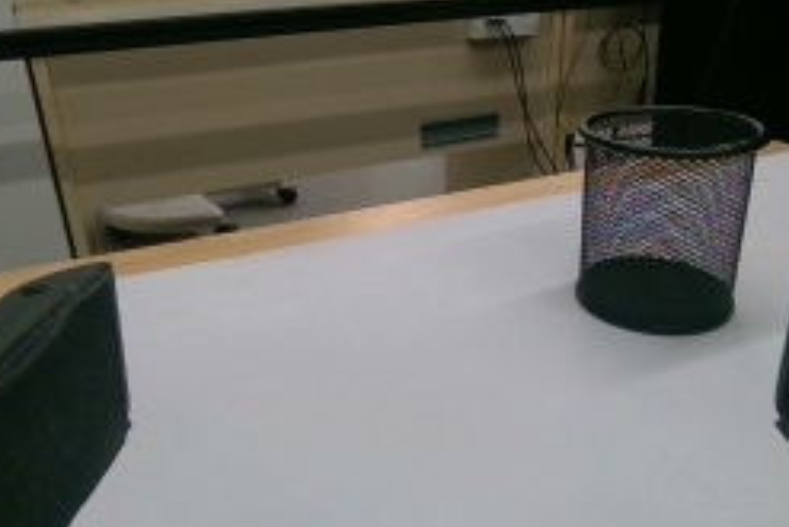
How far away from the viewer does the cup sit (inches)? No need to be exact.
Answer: about 13 inches
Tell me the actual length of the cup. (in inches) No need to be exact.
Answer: about 5 inches
